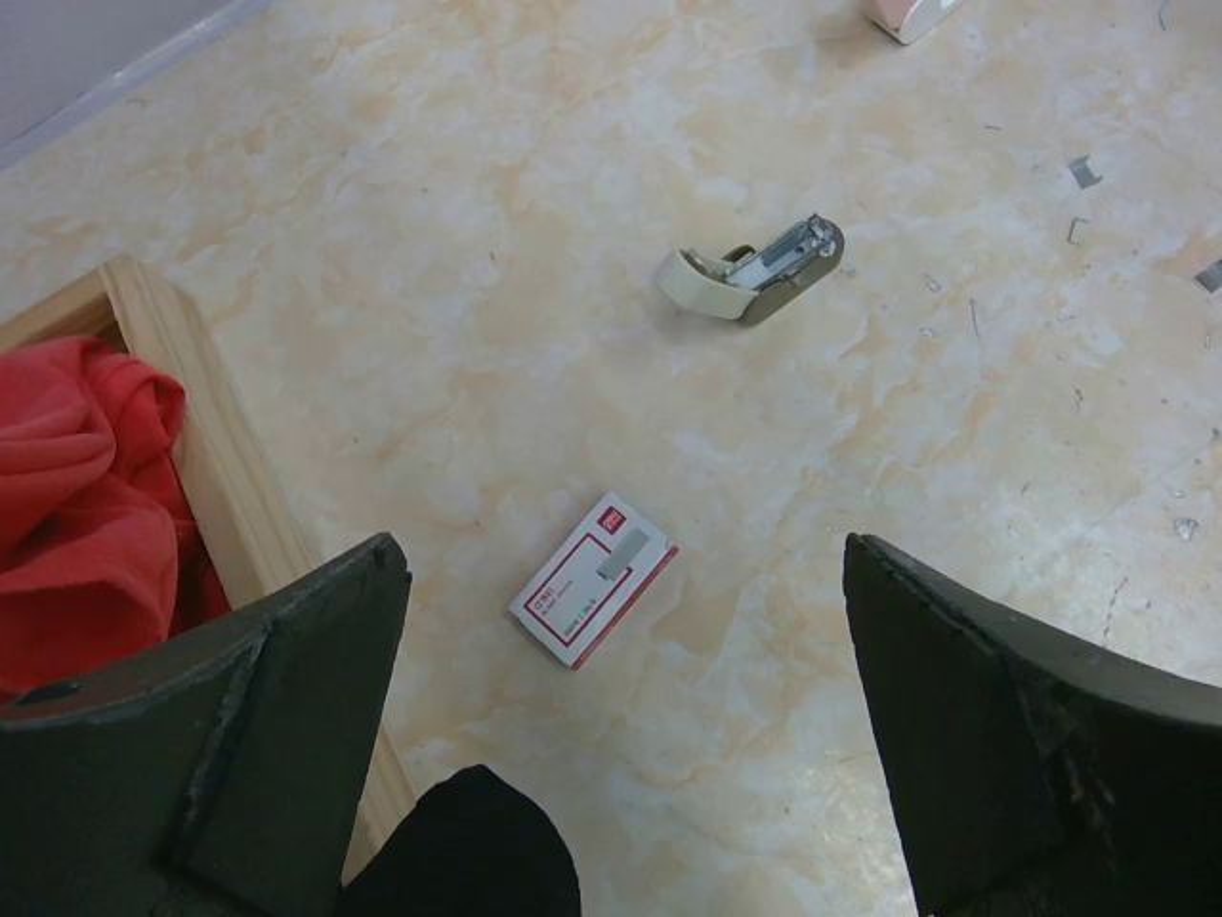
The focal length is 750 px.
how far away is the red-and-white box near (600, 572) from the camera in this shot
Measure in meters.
0.319 m
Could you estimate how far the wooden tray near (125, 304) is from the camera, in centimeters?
34.7 cm
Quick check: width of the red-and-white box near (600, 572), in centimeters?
3.9 cm
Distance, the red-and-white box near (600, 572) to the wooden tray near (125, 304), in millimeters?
256 mm
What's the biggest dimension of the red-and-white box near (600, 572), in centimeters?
6.7 cm
